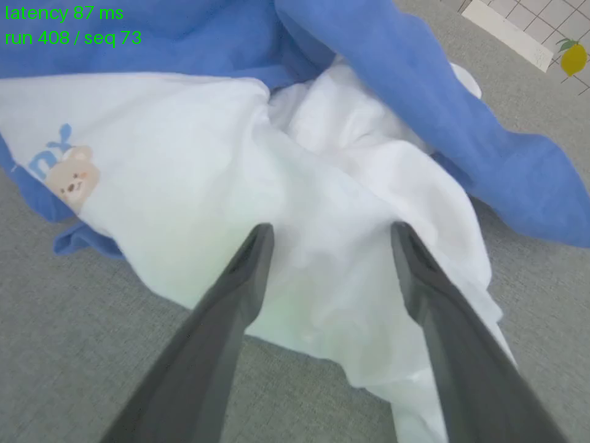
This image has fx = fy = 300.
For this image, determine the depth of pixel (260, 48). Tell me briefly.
Depth: 0.158 metres.
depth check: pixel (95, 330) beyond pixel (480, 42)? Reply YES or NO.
NO
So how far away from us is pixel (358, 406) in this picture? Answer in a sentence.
That's 0.149 metres.
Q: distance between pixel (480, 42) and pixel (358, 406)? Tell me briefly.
About 0.323 metres, straight-line.
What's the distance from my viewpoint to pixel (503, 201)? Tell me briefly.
0.142 metres from the camera.
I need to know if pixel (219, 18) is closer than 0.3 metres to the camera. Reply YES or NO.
YES
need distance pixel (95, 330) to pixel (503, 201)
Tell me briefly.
Roughly 0.214 metres in a straight line.
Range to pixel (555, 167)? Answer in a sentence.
It's roughly 0.137 metres from the lens.
